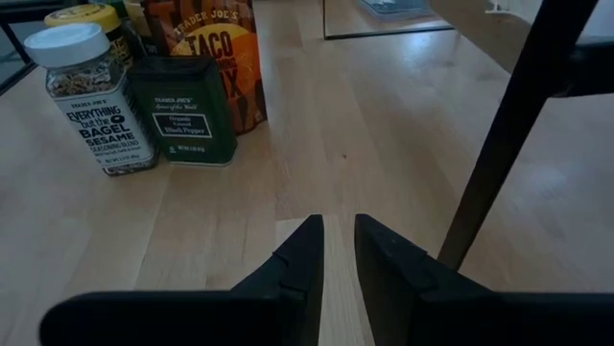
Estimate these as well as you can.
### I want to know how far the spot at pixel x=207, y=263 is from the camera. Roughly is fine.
8 in

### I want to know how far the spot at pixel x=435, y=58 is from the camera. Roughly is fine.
15 in

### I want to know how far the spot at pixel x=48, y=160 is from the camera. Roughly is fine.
11 in

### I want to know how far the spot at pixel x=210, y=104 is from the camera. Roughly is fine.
9 in

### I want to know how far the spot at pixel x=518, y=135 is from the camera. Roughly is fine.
3 in

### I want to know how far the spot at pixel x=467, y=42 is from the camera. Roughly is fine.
16 in

